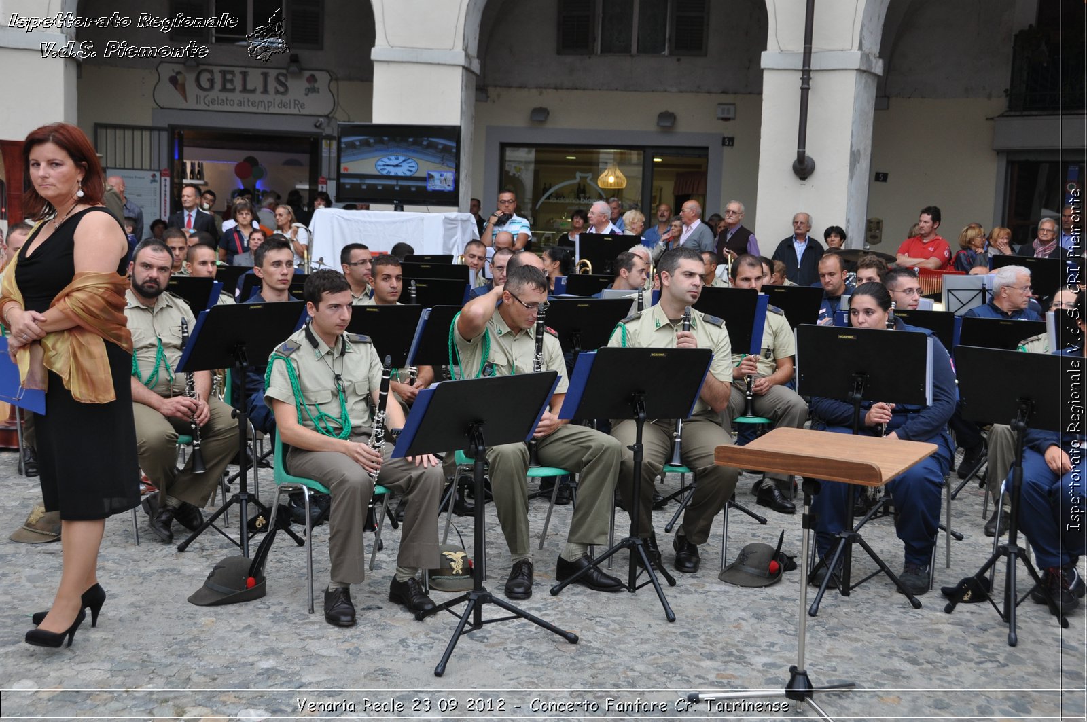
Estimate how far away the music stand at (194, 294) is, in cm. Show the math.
Edges: (167, 289), (221, 289)
Actual size ≈ 34.9 cm
Size in pixels = 221 − 167 = 54 px
Focal length ≈ 1060 px
Distance = focal length × actual size / size in pixels = 1060 × 34.9 / 54 = 685.1 cm
